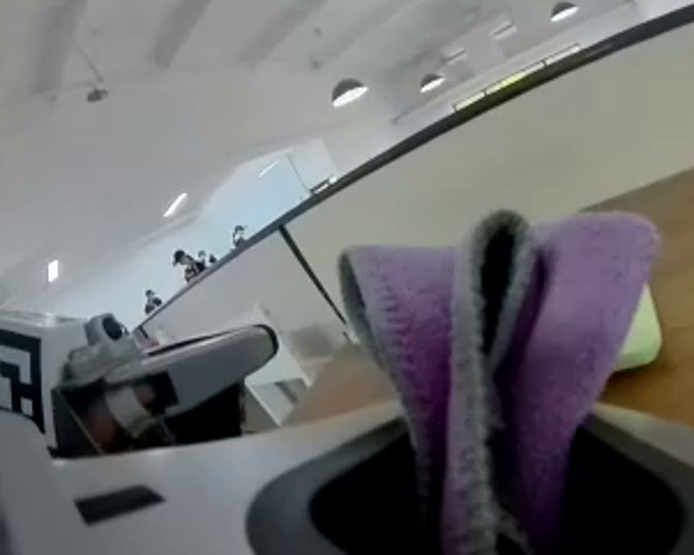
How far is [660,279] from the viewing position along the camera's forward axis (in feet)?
0.88

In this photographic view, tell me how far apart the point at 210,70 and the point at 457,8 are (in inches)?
143.77

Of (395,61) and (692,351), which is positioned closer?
(692,351)

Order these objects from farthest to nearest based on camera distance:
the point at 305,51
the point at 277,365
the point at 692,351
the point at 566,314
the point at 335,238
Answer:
1. the point at 305,51
2. the point at 277,365
3. the point at 335,238
4. the point at 692,351
5. the point at 566,314

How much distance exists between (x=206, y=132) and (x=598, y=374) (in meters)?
5.55

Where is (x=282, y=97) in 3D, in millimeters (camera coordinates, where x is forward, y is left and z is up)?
(5140, 1119, 2616)

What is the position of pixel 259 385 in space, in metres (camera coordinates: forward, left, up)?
(1.215, 0.294, -0.348)

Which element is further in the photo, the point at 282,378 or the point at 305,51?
the point at 305,51

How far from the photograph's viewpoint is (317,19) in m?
4.12

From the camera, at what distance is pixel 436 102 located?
5.47 meters

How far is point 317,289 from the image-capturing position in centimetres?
107.3

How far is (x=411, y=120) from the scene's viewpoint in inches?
225.03

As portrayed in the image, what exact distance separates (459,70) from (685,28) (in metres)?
5.82

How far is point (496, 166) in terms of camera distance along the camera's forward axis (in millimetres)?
601

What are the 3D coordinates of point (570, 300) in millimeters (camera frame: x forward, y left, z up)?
(74, -54, -7)

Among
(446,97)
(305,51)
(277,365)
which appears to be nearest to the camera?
(277,365)

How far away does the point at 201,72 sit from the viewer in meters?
4.59

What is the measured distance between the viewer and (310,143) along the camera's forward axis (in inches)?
219.99

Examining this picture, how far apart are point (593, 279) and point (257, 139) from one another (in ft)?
18.43

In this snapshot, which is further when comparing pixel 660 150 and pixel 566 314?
pixel 660 150

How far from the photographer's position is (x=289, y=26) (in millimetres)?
4182

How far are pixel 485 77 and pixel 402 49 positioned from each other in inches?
58.39

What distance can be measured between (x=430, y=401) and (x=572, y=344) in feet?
0.12
